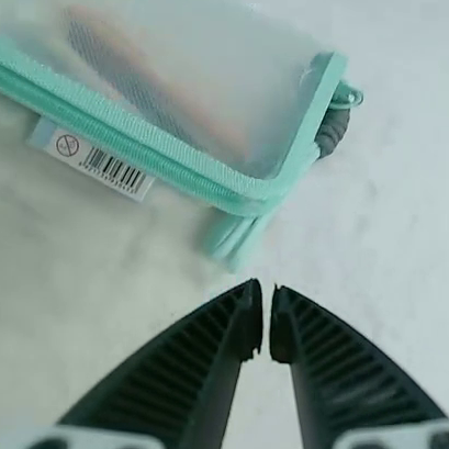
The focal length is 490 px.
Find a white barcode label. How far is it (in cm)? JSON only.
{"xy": [64, 145], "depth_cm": 23.9}
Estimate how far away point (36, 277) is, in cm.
23.1
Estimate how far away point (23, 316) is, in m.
0.225
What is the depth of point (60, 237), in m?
0.239
